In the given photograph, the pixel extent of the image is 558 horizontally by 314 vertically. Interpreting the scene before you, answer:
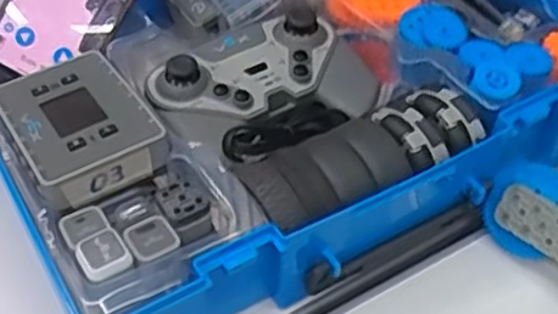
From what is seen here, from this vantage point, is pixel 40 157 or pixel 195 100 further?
pixel 195 100

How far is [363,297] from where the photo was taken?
44.5cm

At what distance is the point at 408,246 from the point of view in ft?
1.476

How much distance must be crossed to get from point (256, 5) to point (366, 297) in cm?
21.2

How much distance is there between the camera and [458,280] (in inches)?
17.77

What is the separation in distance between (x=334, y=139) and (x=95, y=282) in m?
0.159

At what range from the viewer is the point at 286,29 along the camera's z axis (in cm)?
50.7

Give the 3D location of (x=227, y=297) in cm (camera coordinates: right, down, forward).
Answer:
(-3.0, 7.8, 42.7)

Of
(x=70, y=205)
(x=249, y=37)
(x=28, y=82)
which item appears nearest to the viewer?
(x=70, y=205)

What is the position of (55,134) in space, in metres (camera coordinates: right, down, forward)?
(-0.127, -0.012, 0.418)

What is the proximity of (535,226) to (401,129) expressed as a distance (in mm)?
87

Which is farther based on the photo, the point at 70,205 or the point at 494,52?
the point at 494,52

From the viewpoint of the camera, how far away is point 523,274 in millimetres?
451

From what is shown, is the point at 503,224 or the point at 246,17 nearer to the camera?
the point at 503,224

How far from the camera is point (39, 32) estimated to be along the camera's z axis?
0.484 meters

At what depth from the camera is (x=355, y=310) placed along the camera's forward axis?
438 millimetres

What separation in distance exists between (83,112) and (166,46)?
91 millimetres

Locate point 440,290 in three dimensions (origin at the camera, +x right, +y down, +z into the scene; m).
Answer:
(0.087, 0.073, 0.448)

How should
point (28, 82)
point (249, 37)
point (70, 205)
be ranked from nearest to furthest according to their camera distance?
point (70, 205) → point (28, 82) → point (249, 37)

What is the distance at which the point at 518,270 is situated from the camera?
1.484ft

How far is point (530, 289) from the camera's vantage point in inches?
17.46

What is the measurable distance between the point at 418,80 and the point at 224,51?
124 mm

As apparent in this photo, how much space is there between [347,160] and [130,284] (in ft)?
0.463
